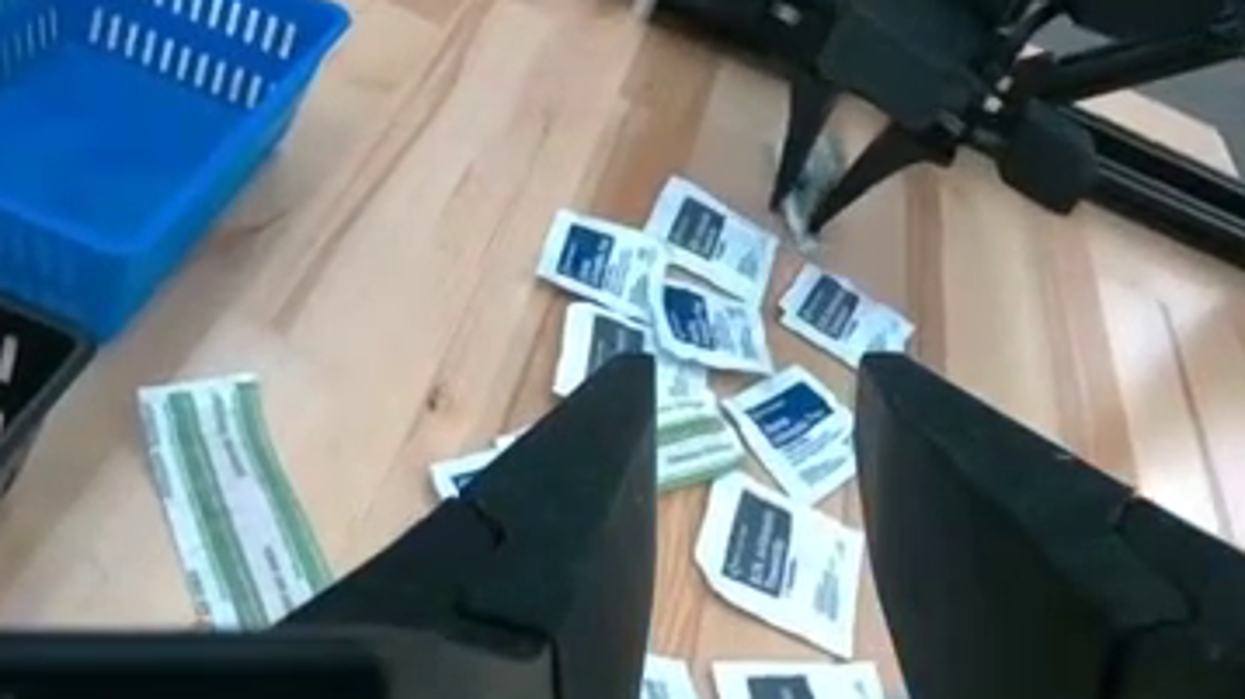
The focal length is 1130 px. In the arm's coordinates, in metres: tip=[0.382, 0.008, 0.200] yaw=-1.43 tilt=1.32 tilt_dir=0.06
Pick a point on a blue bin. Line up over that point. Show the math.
Blue bin: at (33, 119)
Where the gripper would land: below the image
Offset right in the image ≈ -0.181 m
Offset up in the image ≈ 0.258 m
Image right, in the arm's axes = (cos(yaw), sin(yaw)) = (cos(-1.43), sin(-1.43)) = (0.140, -0.990)
Image up, in the arm's axes = (-sin(yaw), cos(yaw)) = (0.990, 0.140)
Move = offset right × image right + offset up × image up = -0.181 × (0.140, -0.990) + 0.258 × (0.990, 0.140) = (0.230, 0.215) m
New position = tip + move = (0.382, 0.008) + (0.230, 0.215) = (0.612, 0.223) m
Distance to move = √(0.230² + 0.215²) = 0.315 m
Lined up already (within 0.02 m)? 0.315 ≥ 0.02, so no
